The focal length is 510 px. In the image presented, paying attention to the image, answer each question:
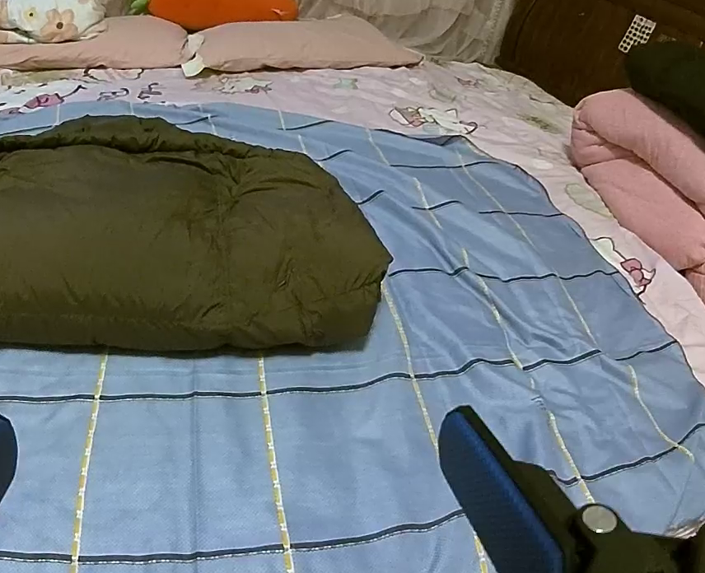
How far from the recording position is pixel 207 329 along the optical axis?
1.484 ft

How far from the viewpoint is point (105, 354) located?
458mm

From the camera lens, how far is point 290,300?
1.579 feet

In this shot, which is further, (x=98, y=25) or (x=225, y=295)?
(x=98, y=25)

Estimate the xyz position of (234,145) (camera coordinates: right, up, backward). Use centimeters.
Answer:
(-13.5, 16.7, -56.9)

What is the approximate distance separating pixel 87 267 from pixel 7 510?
9.00 inches

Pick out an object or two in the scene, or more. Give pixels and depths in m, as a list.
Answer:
- dark olive padded coat [105,259]: 0.418 m
- blue checked bedspread [237,474]: 0.389 m
- orange carrot cushion [221,2]: 1.397 m

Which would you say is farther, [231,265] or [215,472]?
[231,265]

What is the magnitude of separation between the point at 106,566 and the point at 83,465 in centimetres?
9.6

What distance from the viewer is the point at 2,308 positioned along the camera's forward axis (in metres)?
0.388

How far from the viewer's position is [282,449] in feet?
1.377

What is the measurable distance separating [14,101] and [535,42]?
179.4cm

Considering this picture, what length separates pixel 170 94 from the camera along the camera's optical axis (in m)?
1.063

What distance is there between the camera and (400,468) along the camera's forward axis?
0.426 m

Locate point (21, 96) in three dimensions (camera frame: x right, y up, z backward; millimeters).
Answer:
(-772, 464, -963)

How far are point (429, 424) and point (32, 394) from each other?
376 mm

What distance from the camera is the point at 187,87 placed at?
1.123 m

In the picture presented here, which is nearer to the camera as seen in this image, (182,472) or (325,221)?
(182,472)
